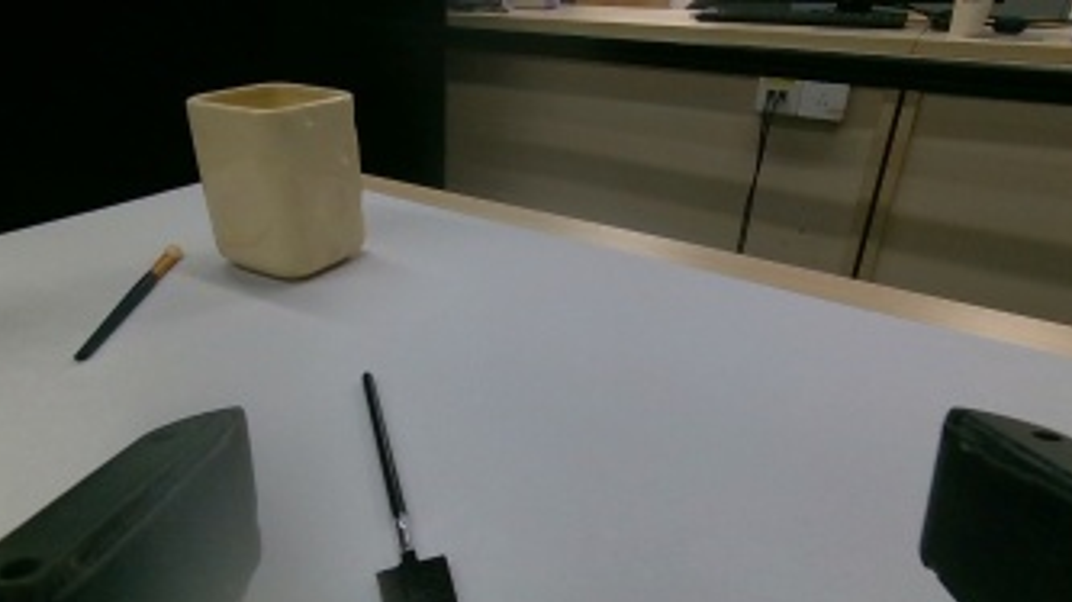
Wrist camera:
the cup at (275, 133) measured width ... 10.0 centimetres.
